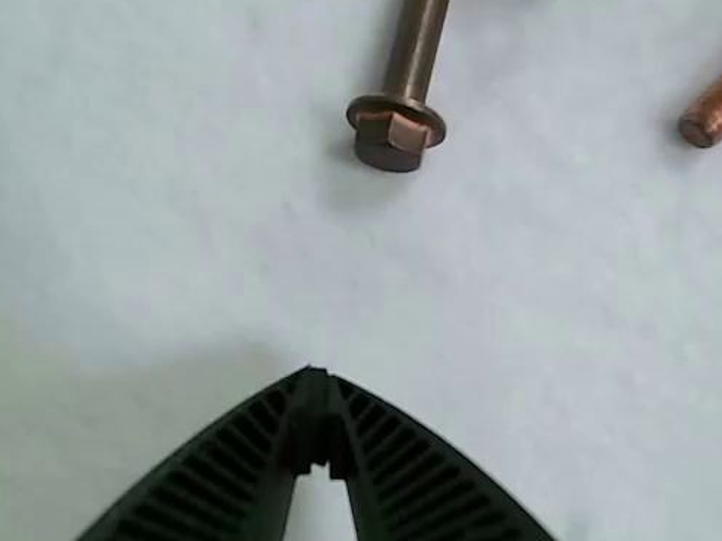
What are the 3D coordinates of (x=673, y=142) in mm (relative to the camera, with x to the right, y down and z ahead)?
(67, -27, 142)

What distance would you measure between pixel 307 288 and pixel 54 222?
0.188 feet

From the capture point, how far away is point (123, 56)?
5.91 inches

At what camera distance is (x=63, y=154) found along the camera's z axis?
0.147m

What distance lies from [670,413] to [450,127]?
75mm

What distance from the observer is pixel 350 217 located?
14.3cm

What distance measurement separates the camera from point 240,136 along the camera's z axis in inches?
5.76

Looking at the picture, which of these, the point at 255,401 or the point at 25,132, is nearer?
the point at 255,401

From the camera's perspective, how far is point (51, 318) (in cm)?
14.1

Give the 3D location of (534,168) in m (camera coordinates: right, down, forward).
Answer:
(0.037, -0.022, 0.143)

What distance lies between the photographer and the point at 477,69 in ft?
0.481

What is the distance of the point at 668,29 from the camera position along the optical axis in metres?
0.146

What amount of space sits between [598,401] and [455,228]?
46 mm

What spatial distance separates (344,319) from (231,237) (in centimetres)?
3.0

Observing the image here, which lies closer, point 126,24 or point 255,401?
point 255,401

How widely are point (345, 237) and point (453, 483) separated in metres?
0.063

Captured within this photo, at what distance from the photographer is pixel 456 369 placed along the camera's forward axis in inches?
5.38

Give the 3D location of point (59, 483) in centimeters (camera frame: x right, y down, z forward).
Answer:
(-6.3, 4.4, 13.6)

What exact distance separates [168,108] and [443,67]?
0.201 ft

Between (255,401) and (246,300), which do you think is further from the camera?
(246,300)

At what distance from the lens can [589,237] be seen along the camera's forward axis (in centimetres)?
14.0
